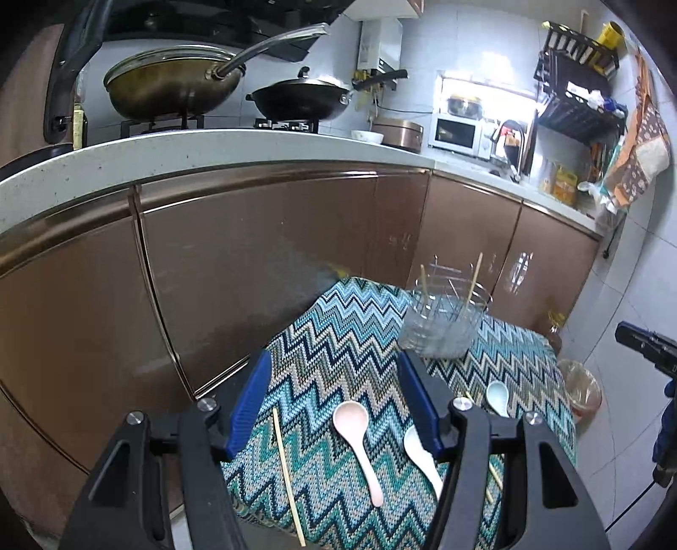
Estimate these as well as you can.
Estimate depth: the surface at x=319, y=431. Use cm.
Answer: 30.6 cm.
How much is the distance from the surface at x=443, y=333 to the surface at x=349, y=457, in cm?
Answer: 25.5 cm.
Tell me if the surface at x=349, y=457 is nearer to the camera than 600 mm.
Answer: Yes.
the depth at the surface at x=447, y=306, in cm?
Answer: 40.4 cm.
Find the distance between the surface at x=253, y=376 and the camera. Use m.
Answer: 0.097 m.
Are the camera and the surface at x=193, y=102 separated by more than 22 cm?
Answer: Yes.
